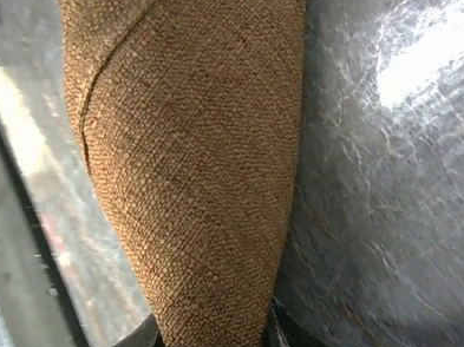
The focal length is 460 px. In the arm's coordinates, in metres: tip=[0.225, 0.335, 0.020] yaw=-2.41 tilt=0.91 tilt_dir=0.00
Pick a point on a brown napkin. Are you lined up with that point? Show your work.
Brown napkin: pixel (184, 47)
Going straight down, the gripper lands at: (247, 293)
Gap right in the image ~ 0.017 m (measured in the arm's xy plane; from this camera angle, the point appears left of the landing spot)
Gap up in the image ~ 0.074 m
Image right, in the arm's axes = (cos(yaw), sin(yaw)) = (cos(-2.41), sin(-2.41)) = (-0.744, -0.668)
Image up, in the arm's axes = (-sin(yaw), cos(yaw)) = (0.668, -0.744)
Move = gap right * image right + gap up * image up = 0.017 * (-0.744, -0.668) + 0.074 * (0.668, -0.744) = (0.037, -0.066) m
Target = tip + move = (0.225, 0.335) + (0.037, -0.066) = (0.262, 0.269) m
Distance to move = sqrt(0.037**2 + (-0.066)**2) = 0.076 m
Lined up (within 0.02 m)? 0.076 >= 0.02, so no
